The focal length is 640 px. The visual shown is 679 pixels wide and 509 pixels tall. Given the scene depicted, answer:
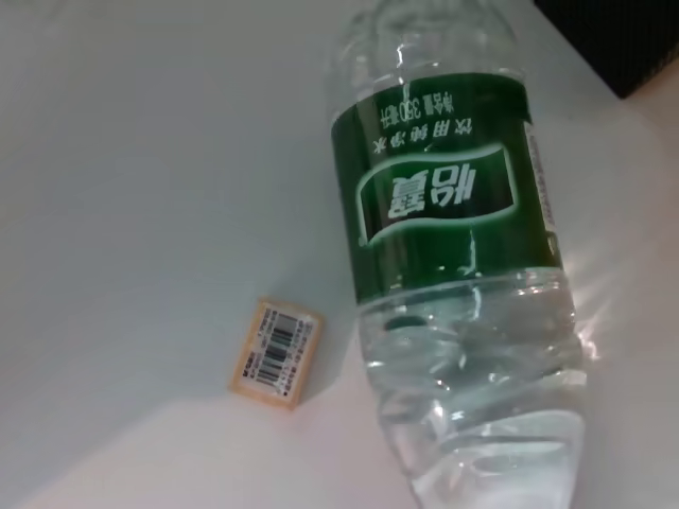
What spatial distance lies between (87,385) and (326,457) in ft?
0.263

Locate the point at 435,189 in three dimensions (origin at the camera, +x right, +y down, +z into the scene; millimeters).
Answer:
(22, -17, 159)

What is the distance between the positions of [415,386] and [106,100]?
0.494 ft

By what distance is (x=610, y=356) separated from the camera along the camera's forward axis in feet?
0.690

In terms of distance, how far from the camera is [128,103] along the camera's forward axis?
0.228 meters

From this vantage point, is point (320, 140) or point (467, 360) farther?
point (320, 140)

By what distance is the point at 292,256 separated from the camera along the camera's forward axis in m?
0.217

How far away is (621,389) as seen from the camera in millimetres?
208

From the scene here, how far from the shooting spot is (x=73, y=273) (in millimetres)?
216

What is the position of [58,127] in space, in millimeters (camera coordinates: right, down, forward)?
(-101, -45, 227)

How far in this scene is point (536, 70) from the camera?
0.754 feet

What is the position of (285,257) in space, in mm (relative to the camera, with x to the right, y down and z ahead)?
(-21, 0, 217)

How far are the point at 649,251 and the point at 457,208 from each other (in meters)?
0.095

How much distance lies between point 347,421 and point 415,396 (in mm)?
51

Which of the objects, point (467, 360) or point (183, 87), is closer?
point (467, 360)

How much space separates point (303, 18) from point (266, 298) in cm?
10.5

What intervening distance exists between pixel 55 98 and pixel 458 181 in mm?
152

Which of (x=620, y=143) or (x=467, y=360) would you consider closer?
(x=467, y=360)

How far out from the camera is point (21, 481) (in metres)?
0.203

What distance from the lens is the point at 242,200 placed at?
0.221 meters

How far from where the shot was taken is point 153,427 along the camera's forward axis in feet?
0.675
